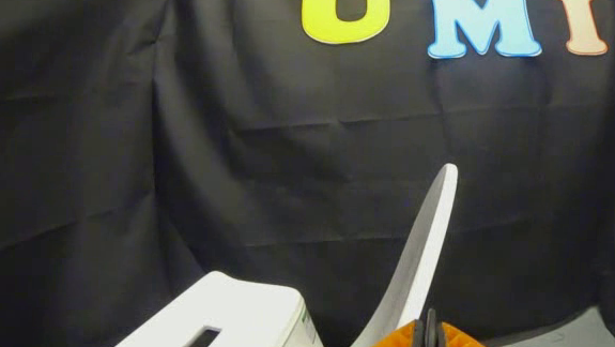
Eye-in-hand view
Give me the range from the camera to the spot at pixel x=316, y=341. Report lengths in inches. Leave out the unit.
19.3
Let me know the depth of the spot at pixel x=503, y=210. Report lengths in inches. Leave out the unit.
36.3
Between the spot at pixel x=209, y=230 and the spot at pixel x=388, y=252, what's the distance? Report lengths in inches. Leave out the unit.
22.7
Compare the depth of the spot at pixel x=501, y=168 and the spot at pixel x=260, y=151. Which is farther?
spot at pixel x=260, y=151
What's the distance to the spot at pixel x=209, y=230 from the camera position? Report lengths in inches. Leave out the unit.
43.2
